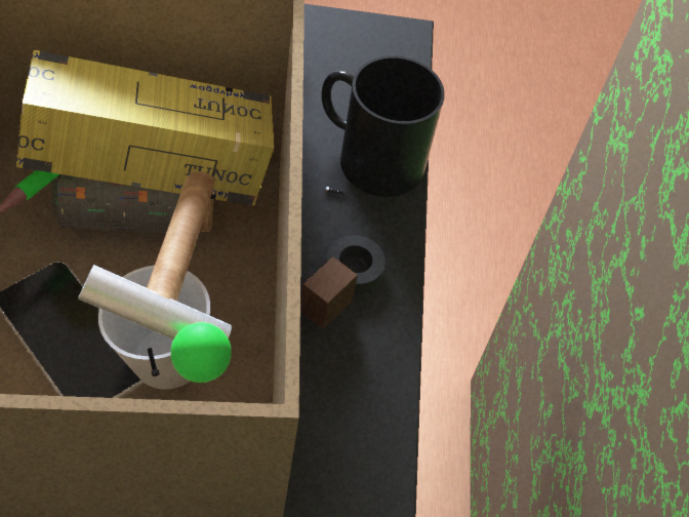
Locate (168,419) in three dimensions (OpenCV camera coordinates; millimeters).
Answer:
(-111, 101, 624)

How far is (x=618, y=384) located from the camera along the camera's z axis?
41.77 inches

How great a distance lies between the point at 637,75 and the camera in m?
1.129

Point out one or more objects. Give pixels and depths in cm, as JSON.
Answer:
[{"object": "mug", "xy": [381, 142], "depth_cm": 95.2}, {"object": "box", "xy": [143, 128], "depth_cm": 81.8}, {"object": "ball", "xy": [201, 352], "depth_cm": 68.8}]

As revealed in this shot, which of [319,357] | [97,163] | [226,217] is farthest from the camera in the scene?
[226,217]

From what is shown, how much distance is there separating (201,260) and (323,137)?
203 millimetres

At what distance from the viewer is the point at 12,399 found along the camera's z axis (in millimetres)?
612

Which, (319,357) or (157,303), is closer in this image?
(157,303)

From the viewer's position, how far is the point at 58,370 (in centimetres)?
85.5

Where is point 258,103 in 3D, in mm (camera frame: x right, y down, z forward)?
(-76, -137, 880)

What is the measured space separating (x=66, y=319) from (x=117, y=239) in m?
0.102

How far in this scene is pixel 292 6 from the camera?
2.804 ft

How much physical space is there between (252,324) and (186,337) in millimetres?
220

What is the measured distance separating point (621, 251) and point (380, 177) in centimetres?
30.2

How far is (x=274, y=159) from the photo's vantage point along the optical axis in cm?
102.0

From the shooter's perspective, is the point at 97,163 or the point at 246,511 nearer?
the point at 246,511

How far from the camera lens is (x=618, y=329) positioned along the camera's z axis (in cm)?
108.3

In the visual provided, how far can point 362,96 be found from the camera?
100.4 cm
